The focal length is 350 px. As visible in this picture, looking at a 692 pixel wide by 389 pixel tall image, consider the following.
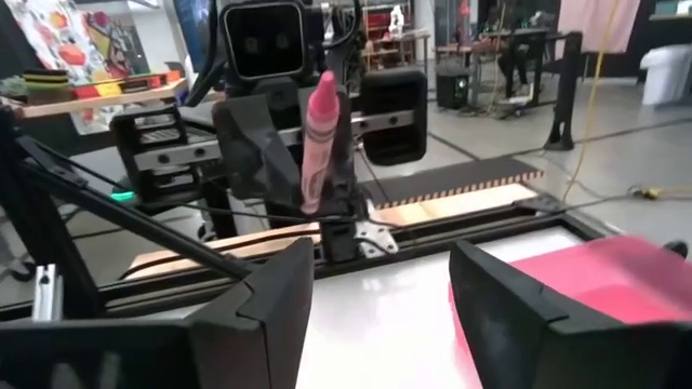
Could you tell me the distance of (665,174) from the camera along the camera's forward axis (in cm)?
252.7

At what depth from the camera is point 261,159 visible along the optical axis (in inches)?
7.79

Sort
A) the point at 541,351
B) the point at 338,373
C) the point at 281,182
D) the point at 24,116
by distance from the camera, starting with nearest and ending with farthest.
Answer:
the point at 541,351 < the point at 281,182 < the point at 338,373 < the point at 24,116

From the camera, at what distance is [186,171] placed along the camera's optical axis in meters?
0.23

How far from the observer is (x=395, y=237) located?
574mm

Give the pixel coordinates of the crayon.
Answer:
[319, 142]

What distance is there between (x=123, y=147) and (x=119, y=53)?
432.0 cm

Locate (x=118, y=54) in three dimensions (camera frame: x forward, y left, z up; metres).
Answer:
(3.589, 2.396, 1.466)

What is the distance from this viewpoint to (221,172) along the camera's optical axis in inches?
9.24

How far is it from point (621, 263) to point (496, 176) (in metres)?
2.45

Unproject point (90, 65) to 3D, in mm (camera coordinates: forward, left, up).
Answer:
(3356, 2516, 1267)

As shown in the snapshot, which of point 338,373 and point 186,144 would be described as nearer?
point 186,144

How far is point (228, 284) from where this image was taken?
0.51m

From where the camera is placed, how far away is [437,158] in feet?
10.78

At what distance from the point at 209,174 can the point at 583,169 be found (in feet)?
10.49

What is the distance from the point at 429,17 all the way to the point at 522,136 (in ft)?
7.65

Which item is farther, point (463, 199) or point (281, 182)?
point (463, 199)

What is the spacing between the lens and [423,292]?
0.47m
